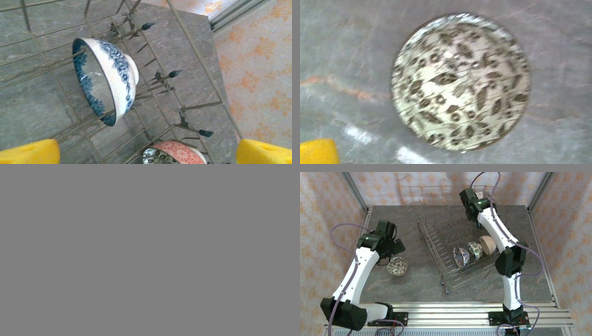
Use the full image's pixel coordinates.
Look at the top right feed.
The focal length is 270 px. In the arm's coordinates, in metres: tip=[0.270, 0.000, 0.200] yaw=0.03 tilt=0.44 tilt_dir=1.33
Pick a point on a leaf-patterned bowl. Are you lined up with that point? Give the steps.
Leaf-patterned bowl: at (461, 82)
Going straight down, the gripper lands at: (448, 80)
Offset right in the image ≈ 0.013 m
Offset up in the image ≈ -0.002 m
Image right, in the arm's axes = (cos(yaw), sin(yaw)) = (cos(0.03), sin(0.03)) = (1.000, 0.030)
Image up, in the arm's axes = (-sin(yaw), cos(yaw)) = (-0.030, 1.000)
Move = offset right × image right + offset up × image up = 0.013 × (1.000, 0.030) + (-0.002) × (-0.030, 1.000) = (0.013, -0.002) m
New position = tip + move = (0.270, 0.000) + (0.013, -0.002) = (0.283, -0.002) m
Length of the move = √(0.013² + (-0.002)²) = 0.013 m
Lined up (within 0.02 m)? 0.013 < 0.02, so yes
